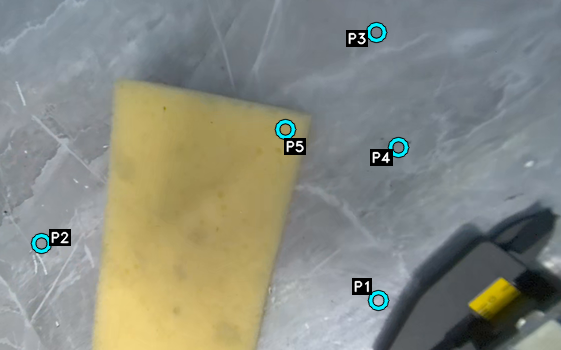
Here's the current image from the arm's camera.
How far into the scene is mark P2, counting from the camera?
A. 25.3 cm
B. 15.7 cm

B. 15.7 cm

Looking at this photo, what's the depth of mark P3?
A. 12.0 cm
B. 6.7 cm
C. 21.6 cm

A. 12.0 cm

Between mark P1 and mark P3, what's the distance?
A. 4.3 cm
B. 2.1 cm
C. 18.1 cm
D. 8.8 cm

D. 8.8 cm

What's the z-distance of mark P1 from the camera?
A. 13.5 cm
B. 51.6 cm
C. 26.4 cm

A. 13.5 cm

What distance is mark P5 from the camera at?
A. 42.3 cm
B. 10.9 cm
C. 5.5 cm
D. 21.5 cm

B. 10.9 cm

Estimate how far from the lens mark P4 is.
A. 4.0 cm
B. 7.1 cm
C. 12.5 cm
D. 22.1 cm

C. 12.5 cm

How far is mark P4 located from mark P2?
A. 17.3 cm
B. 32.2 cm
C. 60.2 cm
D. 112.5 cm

A. 17.3 cm

